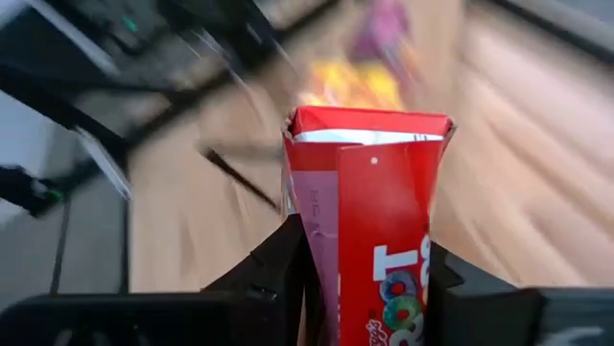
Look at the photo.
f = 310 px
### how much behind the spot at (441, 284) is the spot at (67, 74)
481 mm

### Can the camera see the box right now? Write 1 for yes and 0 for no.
1

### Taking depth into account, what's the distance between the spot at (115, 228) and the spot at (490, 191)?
633 mm

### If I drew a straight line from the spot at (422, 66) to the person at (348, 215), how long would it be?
This image doesn't seem to have a person in it.

